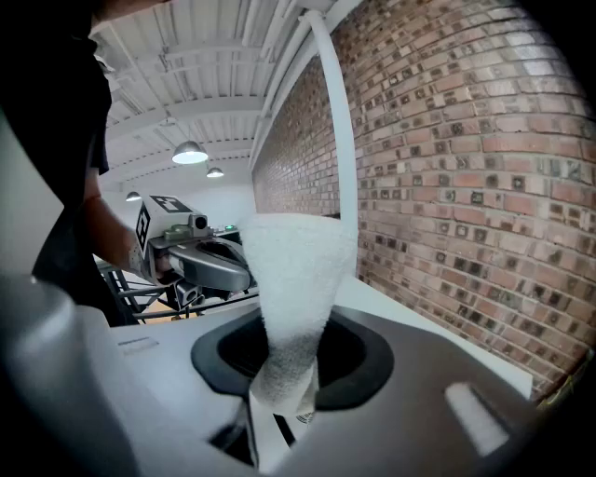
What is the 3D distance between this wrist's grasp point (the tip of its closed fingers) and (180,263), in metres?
0.120

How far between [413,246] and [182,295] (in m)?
0.741

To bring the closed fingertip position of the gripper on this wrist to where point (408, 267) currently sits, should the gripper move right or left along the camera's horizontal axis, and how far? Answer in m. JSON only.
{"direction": "right", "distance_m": 0.513}

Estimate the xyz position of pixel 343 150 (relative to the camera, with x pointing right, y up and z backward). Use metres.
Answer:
(0.210, 0.395, -0.579)

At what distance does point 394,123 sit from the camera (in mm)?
444

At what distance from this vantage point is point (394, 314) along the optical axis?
328 millimetres

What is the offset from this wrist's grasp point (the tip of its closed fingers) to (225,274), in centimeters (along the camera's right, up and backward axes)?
(-5.8, 1.8, -1.0)

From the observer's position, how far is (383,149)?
0.540 metres

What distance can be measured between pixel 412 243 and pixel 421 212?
0.139m

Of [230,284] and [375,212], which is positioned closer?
[230,284]

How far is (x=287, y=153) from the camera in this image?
155.5 cm

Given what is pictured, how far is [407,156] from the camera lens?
448 millimetres

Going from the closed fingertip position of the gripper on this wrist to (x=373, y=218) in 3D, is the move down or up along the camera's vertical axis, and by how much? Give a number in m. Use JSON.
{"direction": "up", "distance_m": 0.143}

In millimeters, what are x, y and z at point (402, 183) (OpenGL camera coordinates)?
(450, 226, -502)

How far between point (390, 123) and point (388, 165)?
0.640ft

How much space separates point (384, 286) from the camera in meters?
0.681

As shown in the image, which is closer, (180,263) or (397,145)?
(180,263)

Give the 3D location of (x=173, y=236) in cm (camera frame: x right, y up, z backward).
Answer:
(-15.6, -0.1, -14.3)

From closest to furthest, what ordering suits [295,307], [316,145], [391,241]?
[295,307], [391,241], [316,145]

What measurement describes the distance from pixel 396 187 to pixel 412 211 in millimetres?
125

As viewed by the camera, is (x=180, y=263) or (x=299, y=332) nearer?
(x=299, y=332)

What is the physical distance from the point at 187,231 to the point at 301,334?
0.187 meters

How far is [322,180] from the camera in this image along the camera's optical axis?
1040 millimetres

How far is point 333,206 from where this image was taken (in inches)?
38.45

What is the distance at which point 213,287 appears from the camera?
0.390ft

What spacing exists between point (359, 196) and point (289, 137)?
47.92 inches

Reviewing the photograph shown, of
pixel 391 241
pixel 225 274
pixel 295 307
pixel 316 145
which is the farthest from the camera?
pixel 316 145
